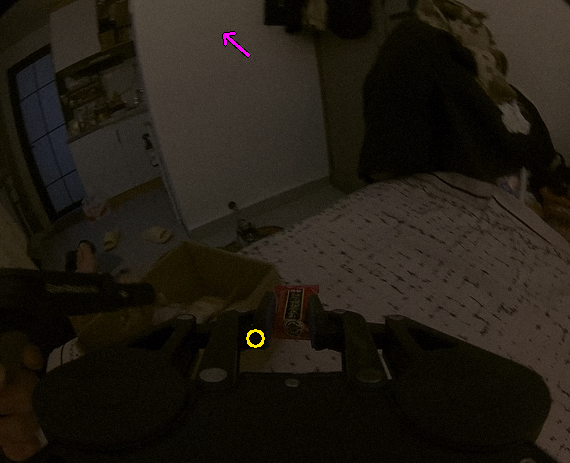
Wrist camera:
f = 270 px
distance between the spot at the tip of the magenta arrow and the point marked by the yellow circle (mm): 1368
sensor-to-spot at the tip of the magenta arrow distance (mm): 976
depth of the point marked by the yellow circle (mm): 89
